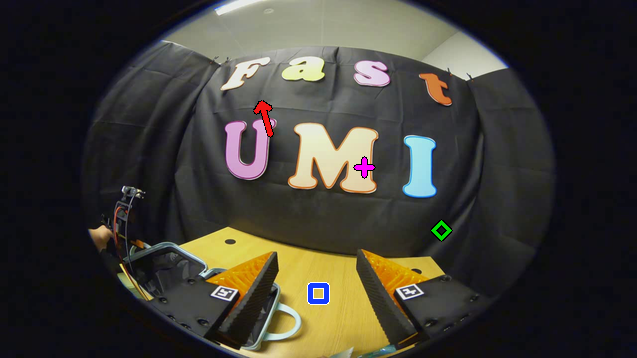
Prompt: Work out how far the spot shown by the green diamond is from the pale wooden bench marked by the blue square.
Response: About 68.6 centimetres.

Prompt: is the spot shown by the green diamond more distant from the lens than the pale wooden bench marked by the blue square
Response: Yes.

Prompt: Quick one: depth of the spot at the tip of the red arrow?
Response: About 67.6 centimetres.

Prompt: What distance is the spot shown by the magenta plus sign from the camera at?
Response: About 63.3 centimetres.

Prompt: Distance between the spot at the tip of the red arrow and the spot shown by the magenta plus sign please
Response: About 60.4 centimetres.

